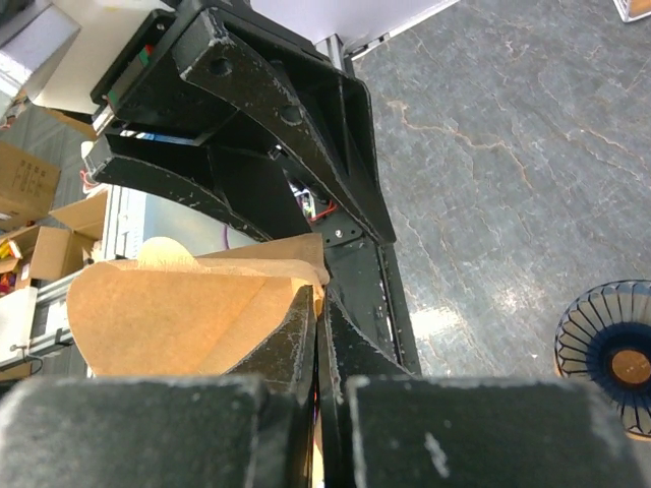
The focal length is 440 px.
<question>Depth estimate for pixel column 296, row 45, please. Give it in inches.</question>
<answer>7.0 inches.</answer>
<question>What distance is pixel column 630, row 175 from the camera at in inches?</question>
<answer>18.9 inches.</answer>
<question>Find the depth of pixel column 144, row 147. Give it in inches.</question>
<answer>7.1 inches.</answer>
<question>Estimate the real-world distance between pixel column 107, row 280 and pixel column 498, row 343. Give it in inches.</question>
<answer>17.5 inches.</answer>
<question>What's the camera's distance to pixel column 107, row 280 in inches?</question>
<answer>5.7 inches.</answer>
<question>What depth does the camera see pixel column 615, row 43 at in inches?</question>
<answer>21.2 inches.</answer>
<question>Please identify which of pixel column 498, row 343 and pixel column 272, row 364 is nearest the camera.</question>
<answer>Pixel column 272, row 364.</answer>
